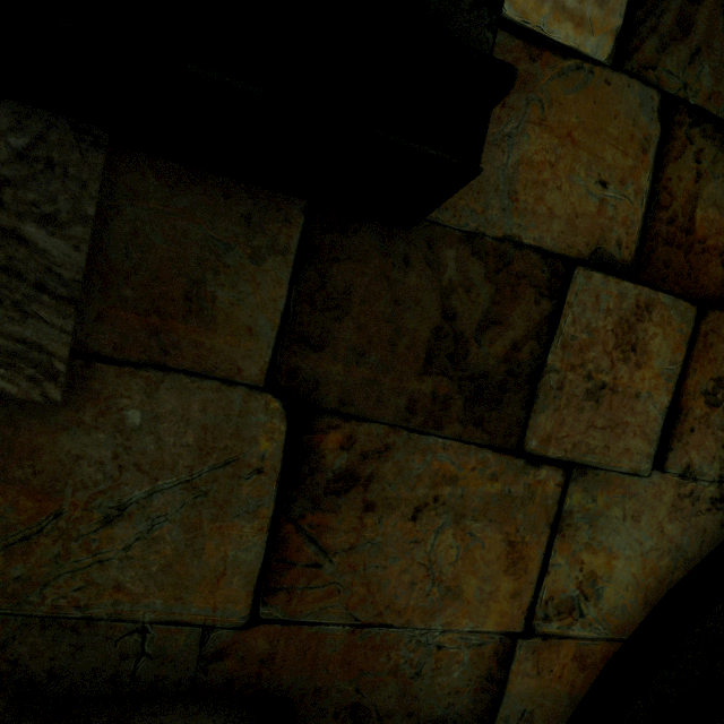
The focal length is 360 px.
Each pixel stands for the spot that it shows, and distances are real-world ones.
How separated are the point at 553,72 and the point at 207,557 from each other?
6.11ft

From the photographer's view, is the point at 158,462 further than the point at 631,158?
No

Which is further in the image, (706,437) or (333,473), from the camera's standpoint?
(706,437)

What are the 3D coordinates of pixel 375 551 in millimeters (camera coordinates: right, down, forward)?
(43, 620, 1185)

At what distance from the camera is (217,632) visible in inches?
43.4

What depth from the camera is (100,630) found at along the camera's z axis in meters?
1.03

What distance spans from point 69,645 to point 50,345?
851mm

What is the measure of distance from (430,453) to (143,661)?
105 cm

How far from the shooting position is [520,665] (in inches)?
52.9

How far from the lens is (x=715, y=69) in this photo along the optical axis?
130cm

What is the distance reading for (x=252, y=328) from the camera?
1.05 m

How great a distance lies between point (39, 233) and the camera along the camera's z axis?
0.85 meters

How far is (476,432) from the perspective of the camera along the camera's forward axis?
4.01ft

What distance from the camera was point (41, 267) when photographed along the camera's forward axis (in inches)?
33.7

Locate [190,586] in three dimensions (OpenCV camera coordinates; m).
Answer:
(-0.51, 0.67, 1.07)

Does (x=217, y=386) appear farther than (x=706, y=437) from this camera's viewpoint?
No

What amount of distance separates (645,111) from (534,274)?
698mm

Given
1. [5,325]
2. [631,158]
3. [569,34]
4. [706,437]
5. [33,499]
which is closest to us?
[5,325]

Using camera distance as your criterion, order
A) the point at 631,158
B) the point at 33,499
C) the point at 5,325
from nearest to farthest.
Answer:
the point at 5,325, the point at 33,499, the point at 631,158

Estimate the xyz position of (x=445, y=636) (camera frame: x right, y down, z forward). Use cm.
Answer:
(29, 96, 127)

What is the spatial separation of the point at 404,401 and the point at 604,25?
4.60ft

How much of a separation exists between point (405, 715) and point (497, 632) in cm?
42

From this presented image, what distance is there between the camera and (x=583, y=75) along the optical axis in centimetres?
119
